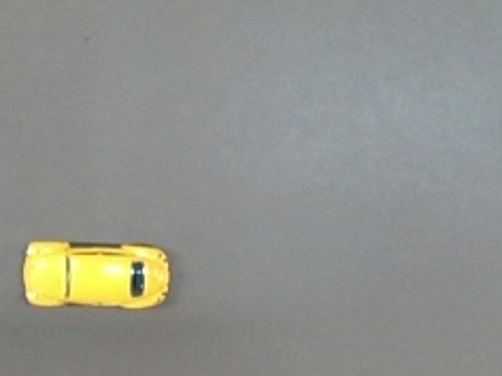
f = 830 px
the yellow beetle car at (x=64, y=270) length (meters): 0.102
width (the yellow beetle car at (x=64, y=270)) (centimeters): 4.4
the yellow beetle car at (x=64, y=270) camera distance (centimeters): 57.8
